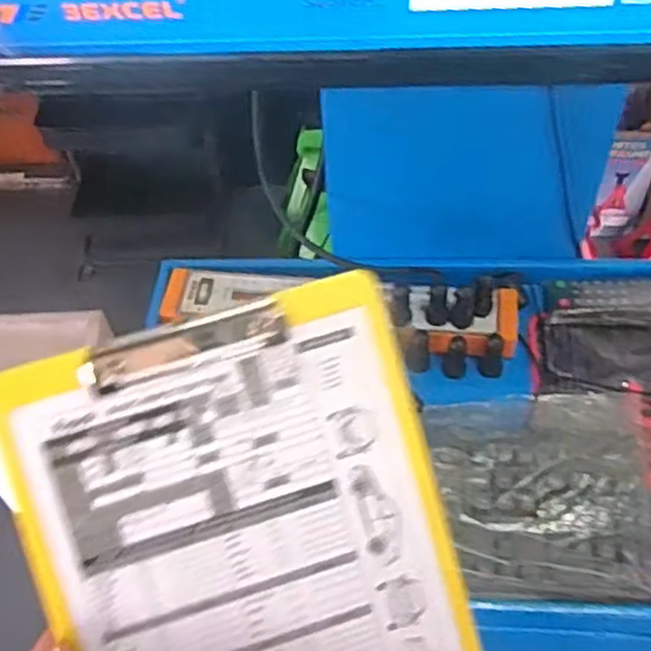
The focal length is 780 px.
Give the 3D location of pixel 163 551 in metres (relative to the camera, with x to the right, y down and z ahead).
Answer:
(-0.095, 0.132, 0.447)

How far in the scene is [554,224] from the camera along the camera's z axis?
2.421 feet

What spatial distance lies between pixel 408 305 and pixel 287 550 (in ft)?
1.099

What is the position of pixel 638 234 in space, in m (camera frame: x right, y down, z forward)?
(0.787, -0.228, 1.998)

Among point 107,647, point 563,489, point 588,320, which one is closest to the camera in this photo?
point 107,647

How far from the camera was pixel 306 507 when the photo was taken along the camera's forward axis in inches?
18.10

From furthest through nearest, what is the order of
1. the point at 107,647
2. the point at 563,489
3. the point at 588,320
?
the point at 588,320 → the point at 563,489 → the point at 107,647

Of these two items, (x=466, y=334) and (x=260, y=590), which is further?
(x=466, y=334)

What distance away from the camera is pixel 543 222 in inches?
28.83

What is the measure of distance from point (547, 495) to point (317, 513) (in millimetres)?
289

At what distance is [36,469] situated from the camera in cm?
43.1

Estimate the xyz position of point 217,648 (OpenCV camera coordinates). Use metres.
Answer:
(-0.064, 0.189, 0.450)

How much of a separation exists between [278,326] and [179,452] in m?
0.092

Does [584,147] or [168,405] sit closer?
[168,405]

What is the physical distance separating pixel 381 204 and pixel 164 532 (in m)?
0.386

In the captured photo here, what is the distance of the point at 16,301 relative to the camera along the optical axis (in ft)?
7.041

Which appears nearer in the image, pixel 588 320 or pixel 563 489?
pixel 563 489

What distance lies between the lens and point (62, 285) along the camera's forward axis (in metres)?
2.172

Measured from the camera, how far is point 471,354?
2.381 ft

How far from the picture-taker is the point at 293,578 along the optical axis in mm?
454

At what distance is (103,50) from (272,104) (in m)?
0.903

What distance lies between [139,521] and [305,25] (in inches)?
13.08

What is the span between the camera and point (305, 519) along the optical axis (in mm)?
458
